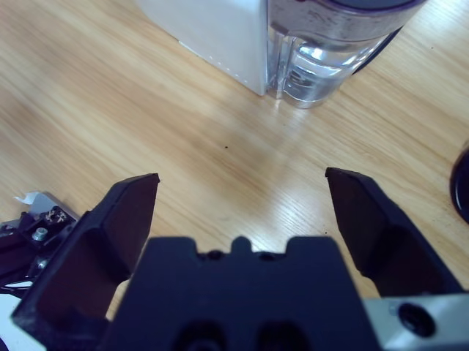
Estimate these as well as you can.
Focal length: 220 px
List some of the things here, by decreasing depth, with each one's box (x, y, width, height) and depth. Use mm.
1. black round object: [353, 27, 49, 48], 238 mm
2. clear plastic container: [267, 0, 158, 108], 131 mm

